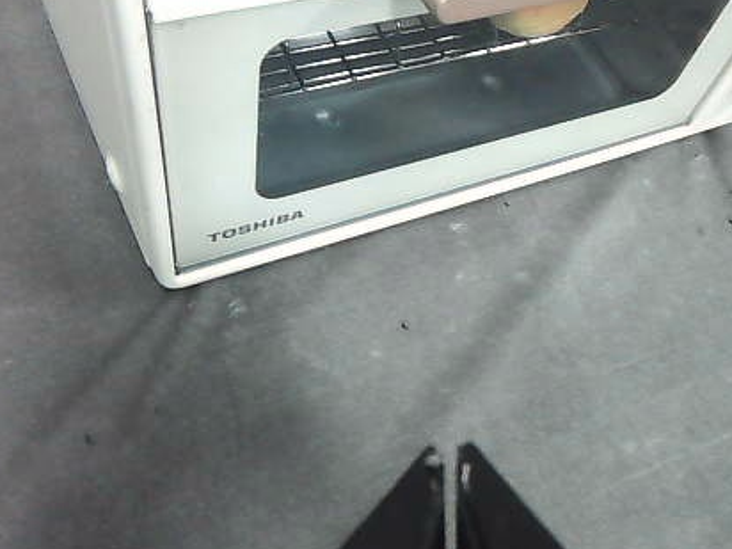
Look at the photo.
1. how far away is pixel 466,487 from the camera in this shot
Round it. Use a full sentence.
The distance between the lens and pixel 466,487 is 10 centimetres.
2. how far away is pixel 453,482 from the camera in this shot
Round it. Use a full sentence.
The distance between the lens and pixel 453,482 is 10 centimetres.
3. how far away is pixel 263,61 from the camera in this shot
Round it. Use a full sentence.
The distance between the lens and pixel 263,61 is 27 centimetres.
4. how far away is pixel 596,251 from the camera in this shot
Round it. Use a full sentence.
The distance between the lens and pixel 596,251 is 44 centimetres.
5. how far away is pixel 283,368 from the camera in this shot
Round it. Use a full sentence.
The distance between the lens and pixel 283,368 is 37 centimetres.
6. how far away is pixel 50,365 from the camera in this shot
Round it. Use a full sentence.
The distance between the lens and pixel 50,365 is 36 centimetres.
